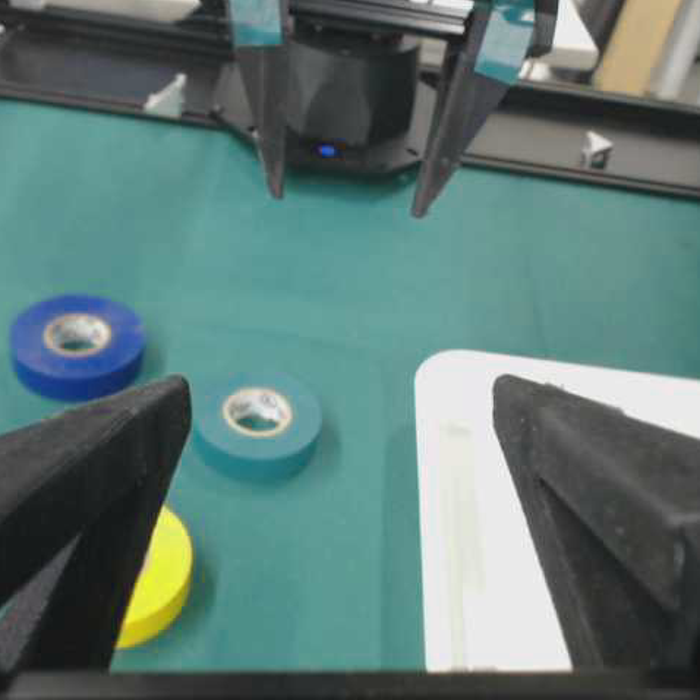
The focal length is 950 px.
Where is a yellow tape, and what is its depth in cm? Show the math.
Position in the image: (161, 586)
Edges: (144, 640), (183, 526)
Size in the image = √((183 - 144)² + (640 - 526)²) = 120 px
Real size ≈ 5.3 cm
Distance = focal length × real size / size in the image = 950 × 5.3 / 120 = 42.0 cm
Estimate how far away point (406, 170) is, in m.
0.738
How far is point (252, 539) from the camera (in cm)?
46.7
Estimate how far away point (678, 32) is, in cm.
218.7
